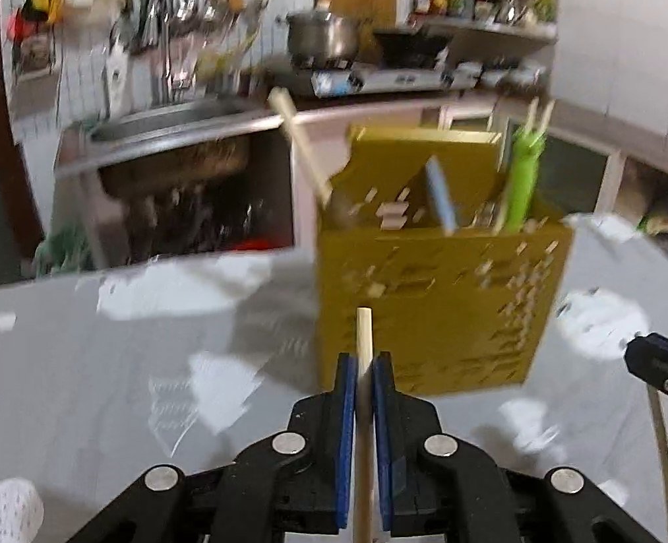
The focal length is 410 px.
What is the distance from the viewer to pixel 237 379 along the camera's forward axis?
0.925ft

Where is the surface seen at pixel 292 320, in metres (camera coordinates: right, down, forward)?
(-0.035, 0.040, 0.336)

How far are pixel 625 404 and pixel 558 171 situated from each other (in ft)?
4.37

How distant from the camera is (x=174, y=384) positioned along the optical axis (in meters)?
0.27

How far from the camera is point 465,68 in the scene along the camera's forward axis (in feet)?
5.94

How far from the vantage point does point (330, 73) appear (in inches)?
43.33

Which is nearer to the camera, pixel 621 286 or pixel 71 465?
pixel 71 465

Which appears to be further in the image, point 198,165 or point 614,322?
point 198,165

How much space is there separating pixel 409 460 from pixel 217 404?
21.7 centimetres

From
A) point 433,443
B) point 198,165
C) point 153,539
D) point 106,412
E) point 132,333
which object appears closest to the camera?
point 153,539

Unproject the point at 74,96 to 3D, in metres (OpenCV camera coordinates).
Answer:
(-0.894, -0.584, 1.090)

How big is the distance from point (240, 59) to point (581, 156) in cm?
128.3

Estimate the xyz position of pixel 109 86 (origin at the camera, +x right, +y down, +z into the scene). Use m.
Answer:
(-0.752, -0.601, 1.097)

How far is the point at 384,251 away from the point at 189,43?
1.37m

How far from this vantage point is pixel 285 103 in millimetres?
234

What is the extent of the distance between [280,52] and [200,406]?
59.34 inches

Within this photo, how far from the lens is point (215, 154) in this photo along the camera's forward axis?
40.00 inches

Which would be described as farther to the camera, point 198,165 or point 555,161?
point 555,161

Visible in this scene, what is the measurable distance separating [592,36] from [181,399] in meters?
2.10

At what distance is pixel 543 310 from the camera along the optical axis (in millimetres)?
238

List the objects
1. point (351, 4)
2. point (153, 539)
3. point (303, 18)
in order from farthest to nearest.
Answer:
1. point (351, 4)
2. point (303, 18)
3. point (153, 539)

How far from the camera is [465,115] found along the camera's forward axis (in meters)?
1.38

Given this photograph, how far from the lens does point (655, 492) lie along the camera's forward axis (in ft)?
0.58
